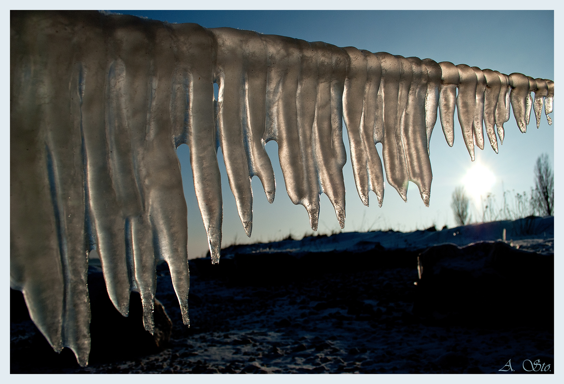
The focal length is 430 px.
Q: Give the depth of the hanging ice formation at (168, 102) relative to the camera. I need it in mm. Answer in a sentence.
A: Measured from the camera, the hanging ice formation at (168, 102) is 553 mm away.
